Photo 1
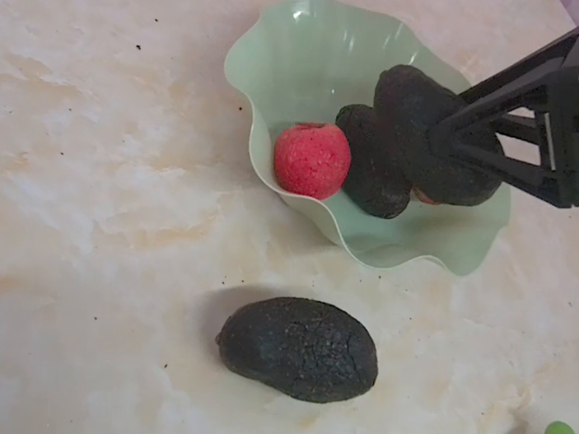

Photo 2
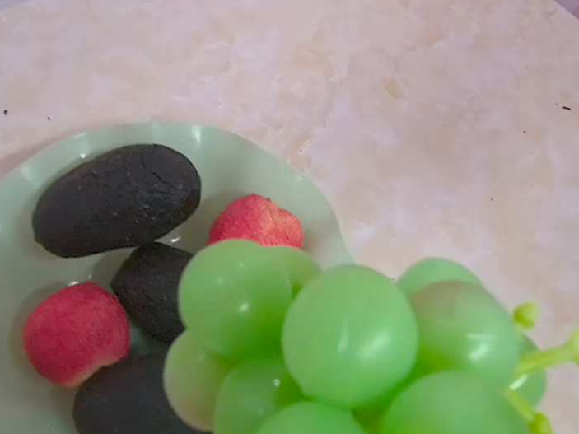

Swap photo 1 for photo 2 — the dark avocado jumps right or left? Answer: left
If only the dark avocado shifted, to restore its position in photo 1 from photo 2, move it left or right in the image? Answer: right
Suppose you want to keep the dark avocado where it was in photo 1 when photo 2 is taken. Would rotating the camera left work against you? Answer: no
